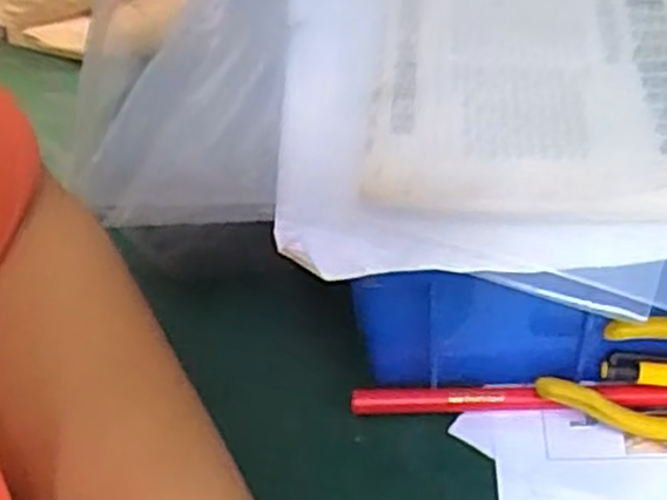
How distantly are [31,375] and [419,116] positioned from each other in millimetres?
146

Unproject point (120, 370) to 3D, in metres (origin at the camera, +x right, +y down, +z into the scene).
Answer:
(-0.063, 0.036, 0.264)

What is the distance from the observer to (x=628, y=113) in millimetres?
289

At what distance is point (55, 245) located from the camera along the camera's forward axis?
283mm

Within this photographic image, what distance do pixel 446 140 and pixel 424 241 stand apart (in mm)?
46

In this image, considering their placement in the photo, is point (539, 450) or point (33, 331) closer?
point (33, 331)

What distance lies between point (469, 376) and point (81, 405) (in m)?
0.14

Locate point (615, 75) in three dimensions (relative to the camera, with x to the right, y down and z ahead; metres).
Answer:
(0.101, -0.062, 0.306)

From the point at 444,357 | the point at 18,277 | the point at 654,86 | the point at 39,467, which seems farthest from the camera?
the point at 444,357

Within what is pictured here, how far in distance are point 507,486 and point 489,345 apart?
5.2cm

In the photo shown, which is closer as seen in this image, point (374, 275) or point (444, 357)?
point (374, 275)

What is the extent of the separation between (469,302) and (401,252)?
63 millimetres

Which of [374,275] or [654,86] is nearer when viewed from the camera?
[374,275]

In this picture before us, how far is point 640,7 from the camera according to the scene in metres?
0.33

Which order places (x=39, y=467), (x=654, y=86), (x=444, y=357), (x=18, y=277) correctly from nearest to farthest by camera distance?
(x=39, y=467) < (x=18, y=277) < (x=654, y=86) < (x=444, y=357)

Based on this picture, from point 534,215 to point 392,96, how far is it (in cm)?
7.2

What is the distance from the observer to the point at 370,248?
10.19 inches

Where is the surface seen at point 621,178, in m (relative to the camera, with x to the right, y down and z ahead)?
(0.091, -0.023, 0.269)

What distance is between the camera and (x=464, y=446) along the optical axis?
1.043 feet

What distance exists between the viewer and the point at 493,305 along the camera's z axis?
12.17 inches

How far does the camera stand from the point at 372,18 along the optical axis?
1.106 feet

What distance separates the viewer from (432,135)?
0.951ft

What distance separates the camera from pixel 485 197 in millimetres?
270
